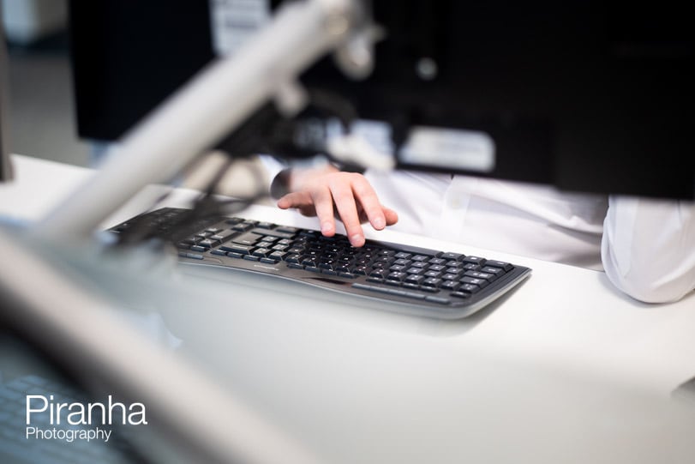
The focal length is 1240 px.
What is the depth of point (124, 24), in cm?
103.0
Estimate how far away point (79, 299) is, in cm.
88.8
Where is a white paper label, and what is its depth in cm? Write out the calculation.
Position in the image: (450, 149)
Opposite edges: (404, 145), (494, 153)
Apparent size = sqrt((494 - 404)^2 + (153 - 145)^2) = 90 px
True size ≈ 7.2 cm
Distance from the camera = focal length * true size / apparent size = 1240 * 7.2 / 90 = 99.2 cm
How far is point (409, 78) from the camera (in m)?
0.967
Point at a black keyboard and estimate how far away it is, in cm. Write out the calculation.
Position in the image: (340, 262)
Opposite edges: (114, 228), (522, 280)
Apparent size = sqrt((522 - 114)^2 + (280 - 228)^2) = 411 px
True size ≈ 46.9 cm
Distance from the camera = focal length * true size / apparent size = 1240 * 46.9 / 411 = 141.5 cm
